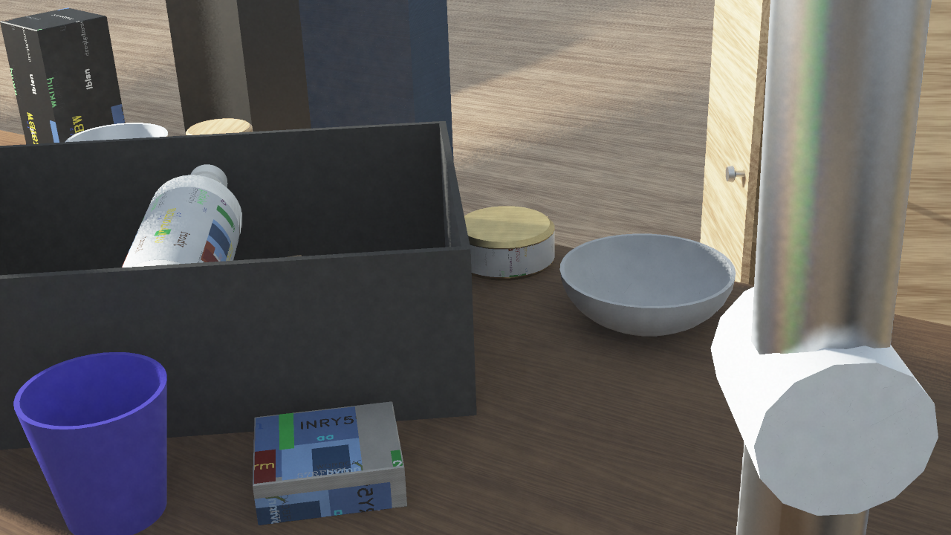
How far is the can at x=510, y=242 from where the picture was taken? ~89.3 cm.
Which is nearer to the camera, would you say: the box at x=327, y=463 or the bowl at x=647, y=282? The box.
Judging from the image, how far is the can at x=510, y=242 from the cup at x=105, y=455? ~39.8 cm.
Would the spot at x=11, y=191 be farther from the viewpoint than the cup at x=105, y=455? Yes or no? Yes.
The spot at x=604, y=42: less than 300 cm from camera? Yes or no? No.
